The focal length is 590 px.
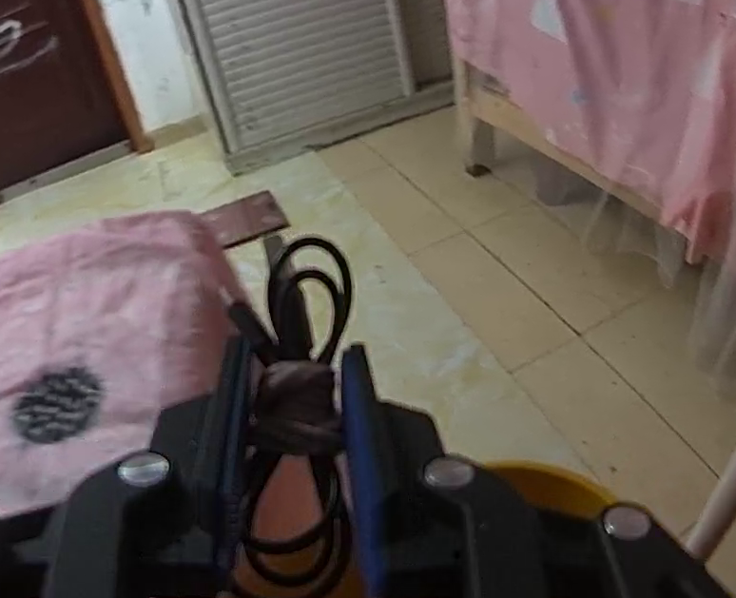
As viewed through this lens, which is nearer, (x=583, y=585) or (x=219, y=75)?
(x=583, y=585)

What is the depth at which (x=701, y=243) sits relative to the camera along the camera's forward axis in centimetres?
95.4

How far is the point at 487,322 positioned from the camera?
52.67 inches

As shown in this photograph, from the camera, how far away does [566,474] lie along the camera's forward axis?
0.311 m

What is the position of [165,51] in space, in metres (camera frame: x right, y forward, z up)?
(-0.881, 2.309, 1.085)

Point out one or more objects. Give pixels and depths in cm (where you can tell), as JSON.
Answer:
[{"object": "open yellow trash bin", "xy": [557, 485], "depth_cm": 31.4}, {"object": "coiled black cable", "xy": [295, 385]}]

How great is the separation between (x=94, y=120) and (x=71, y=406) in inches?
102.70

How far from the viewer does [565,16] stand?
1137 mm

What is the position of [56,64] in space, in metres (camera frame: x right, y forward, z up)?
(-1.396, 2.219, 1.042)

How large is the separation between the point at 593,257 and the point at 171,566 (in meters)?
1.497

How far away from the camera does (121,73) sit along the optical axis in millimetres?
2278

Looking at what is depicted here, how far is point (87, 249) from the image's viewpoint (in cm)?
34.0

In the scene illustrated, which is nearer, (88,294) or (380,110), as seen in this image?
(88,294)

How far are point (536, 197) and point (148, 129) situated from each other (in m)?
1.804

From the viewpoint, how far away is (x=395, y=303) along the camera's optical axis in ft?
4.737

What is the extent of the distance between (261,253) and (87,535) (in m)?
1.680

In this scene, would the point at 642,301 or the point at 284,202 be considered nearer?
the point at 642,301

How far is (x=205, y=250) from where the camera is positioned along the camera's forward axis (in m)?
0.349
